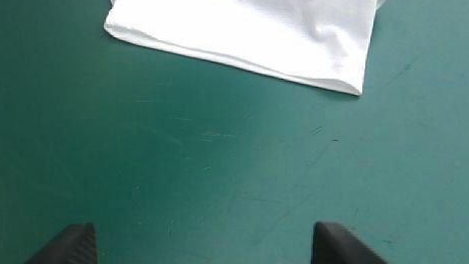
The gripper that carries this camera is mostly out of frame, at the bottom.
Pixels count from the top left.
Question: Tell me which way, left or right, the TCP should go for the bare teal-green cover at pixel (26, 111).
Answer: left

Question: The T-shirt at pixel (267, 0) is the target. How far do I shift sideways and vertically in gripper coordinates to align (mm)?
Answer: right: 51 mm, up: 30 mm

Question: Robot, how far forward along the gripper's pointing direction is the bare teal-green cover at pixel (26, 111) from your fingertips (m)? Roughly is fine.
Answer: 0.20 m

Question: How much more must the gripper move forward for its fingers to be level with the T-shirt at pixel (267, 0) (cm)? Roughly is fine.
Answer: 28 cm

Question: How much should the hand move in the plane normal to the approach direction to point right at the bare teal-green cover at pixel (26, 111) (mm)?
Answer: left: 112 mm, down: 32 mm

